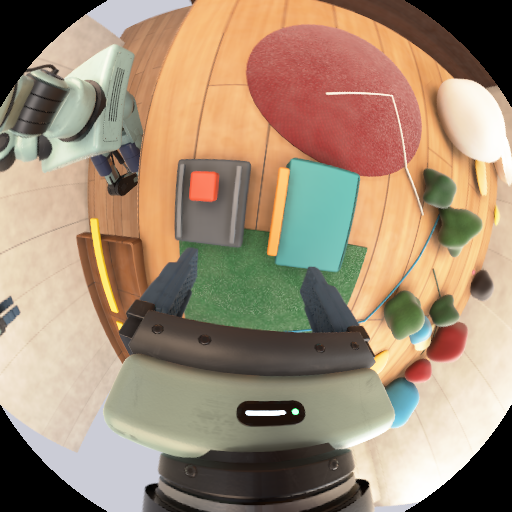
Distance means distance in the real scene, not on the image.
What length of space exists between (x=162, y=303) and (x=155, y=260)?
0.986 feet

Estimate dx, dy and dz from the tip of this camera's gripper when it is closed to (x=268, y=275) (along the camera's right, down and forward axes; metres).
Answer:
(0.026, 0.022, 0.173)

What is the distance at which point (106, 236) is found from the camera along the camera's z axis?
296 millimetres

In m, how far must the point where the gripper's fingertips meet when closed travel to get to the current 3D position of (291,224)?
0.115

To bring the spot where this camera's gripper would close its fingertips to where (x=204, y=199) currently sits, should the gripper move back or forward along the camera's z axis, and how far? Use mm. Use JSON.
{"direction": "forward", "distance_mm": 75}

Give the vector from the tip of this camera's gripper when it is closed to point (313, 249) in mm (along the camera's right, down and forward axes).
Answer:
(87, -23, 96)

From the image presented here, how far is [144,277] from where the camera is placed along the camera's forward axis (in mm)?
336

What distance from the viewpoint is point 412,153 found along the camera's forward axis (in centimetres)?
22.2

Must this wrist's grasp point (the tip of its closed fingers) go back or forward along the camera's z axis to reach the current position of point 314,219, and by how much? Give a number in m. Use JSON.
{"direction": "forward", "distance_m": 0.081}

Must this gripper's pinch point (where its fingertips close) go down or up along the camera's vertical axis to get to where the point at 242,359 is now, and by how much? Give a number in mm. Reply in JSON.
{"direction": "down", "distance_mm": 20}

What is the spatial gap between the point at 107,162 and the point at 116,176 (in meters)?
0.095

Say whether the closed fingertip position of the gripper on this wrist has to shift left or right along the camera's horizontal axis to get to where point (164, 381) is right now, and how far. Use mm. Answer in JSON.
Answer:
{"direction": "left", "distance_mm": 22}

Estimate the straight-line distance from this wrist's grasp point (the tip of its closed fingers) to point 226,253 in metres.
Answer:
0.169

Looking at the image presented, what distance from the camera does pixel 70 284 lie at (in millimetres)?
895

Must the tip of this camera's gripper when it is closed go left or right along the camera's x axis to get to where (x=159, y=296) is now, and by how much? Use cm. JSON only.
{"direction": "left", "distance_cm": 4.6}

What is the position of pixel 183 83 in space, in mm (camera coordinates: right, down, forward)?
(-137, -325, 203)

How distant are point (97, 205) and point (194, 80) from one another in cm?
144.9

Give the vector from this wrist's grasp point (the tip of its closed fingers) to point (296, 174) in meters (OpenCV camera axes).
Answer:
(0.057, -0.121, 0.061)

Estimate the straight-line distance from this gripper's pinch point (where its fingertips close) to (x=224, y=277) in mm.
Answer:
189

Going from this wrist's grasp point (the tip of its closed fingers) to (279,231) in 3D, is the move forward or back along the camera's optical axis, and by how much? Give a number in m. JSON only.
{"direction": "forward", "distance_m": 0.080}
